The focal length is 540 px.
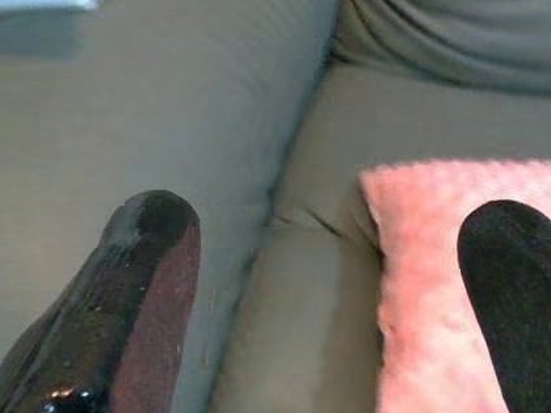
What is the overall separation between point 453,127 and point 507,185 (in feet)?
0.606

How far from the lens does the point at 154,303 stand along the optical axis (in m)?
0.075

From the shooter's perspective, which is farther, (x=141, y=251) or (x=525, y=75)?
(x=525, y=75)

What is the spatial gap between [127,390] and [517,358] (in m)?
0.059

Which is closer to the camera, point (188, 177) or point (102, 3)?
point (188, 177)

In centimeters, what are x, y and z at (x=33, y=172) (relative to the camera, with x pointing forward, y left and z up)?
(30.0, 13.5, 1.9)

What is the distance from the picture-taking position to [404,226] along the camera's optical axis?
1.200ft

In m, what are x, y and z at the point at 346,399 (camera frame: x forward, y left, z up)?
(0.320, -0.043, -0.115)

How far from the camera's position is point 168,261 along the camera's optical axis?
0.084 m

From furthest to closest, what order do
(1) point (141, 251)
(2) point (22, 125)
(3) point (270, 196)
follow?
(3) point (270, 196), (2) point (22, 125), (1) point (141, 251)

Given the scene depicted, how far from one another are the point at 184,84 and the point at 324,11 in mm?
249

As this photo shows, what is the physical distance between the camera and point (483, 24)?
0.542 metres

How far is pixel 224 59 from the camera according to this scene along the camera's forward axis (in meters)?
0.407

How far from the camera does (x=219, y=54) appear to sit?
406 mm

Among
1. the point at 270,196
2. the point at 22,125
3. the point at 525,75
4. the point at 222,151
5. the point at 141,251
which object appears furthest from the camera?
the point at 525,75

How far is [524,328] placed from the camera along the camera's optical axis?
0.265 feet

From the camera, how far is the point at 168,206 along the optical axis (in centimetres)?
9.8

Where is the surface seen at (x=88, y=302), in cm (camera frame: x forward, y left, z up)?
(6.9, 2.4, -1.2)

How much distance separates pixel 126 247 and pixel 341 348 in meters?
0.283

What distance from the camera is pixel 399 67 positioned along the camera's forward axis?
1.958 ft

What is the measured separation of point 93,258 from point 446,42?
1.831 ft

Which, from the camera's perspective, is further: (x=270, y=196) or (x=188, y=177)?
(x=270, y=196)

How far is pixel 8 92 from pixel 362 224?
271mm
